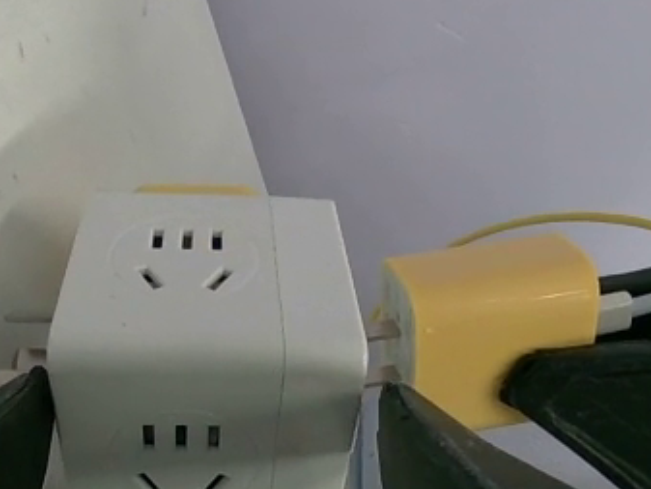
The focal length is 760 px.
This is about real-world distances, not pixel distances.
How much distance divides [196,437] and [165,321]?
2.3cm

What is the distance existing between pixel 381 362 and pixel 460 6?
39.3 cm

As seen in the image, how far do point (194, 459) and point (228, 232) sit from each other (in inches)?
1.87

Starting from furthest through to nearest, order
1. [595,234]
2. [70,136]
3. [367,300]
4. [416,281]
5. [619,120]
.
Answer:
1. [367,300]
2. [595,234]
3. [619,120]
4. [70,136]
5. [416,281]

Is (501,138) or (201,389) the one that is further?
(501,138)

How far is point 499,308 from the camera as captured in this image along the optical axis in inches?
6.58

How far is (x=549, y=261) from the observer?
0.176 m

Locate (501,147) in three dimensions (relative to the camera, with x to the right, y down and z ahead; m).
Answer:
(0.126, -0.069, 0.572)

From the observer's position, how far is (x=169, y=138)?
33.3 centimetres

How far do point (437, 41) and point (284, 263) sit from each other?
418mm

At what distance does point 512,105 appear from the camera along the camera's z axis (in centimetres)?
55.6

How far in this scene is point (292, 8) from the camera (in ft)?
1.742

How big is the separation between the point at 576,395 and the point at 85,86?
18.4 cm

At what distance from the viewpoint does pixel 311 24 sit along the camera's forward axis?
535 millimetres

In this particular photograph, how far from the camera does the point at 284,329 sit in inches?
5.44

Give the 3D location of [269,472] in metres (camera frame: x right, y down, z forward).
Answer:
(-0.011, 0.045, 0.147)

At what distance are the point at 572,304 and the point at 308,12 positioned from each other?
40.6 cm

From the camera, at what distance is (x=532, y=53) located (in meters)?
0.539

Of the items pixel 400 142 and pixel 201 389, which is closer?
pixel 201 389

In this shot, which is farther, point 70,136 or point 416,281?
point 70,136

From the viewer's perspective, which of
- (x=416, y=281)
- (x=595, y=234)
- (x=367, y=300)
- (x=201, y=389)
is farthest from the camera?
(x=367, y=300)

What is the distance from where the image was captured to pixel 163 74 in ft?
1.127

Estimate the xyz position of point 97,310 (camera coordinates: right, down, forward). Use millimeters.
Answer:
(-42, 12, 136)
